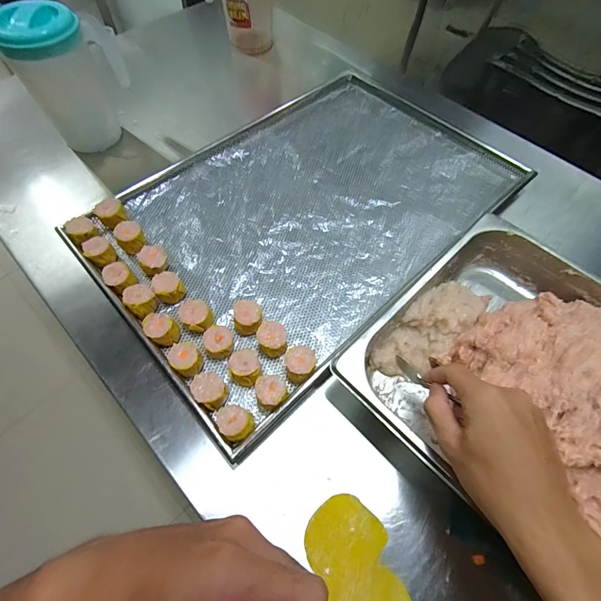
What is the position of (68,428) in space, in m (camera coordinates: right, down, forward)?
(-1.028, 0.567, 1.539)

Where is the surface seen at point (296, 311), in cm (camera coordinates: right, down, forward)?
(-0.5, 1.4, 47.1)

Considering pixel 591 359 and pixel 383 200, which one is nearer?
pixel 591 359

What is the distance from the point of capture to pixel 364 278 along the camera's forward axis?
0.492m

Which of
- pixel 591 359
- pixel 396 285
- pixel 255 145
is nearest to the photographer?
pixel 591 359

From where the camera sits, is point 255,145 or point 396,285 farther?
point 255,145

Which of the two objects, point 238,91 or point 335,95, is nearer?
point 335,95

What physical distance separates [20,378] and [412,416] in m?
1.691

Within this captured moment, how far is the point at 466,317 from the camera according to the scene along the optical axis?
1.387 feet

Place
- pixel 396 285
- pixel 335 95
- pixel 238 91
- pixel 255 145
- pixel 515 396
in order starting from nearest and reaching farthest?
pixel 515 396, pixel 396 285, pixel 255 145, pixel 335 95, pixel 238 91

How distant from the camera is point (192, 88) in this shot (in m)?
1.830

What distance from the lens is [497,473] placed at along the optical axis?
0.254 metres

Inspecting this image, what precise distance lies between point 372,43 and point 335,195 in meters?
1.161

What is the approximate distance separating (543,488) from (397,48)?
164.0 cm

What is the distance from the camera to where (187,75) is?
70.92 inches

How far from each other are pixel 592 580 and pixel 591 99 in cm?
136.6

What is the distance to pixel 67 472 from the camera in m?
1.583

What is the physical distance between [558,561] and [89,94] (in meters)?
0.809

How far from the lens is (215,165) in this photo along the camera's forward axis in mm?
599

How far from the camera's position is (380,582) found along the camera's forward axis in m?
0.330

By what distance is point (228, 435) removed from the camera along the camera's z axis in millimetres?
363

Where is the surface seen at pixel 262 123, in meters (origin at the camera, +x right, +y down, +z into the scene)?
(-0.070, -0.328, 0.643)
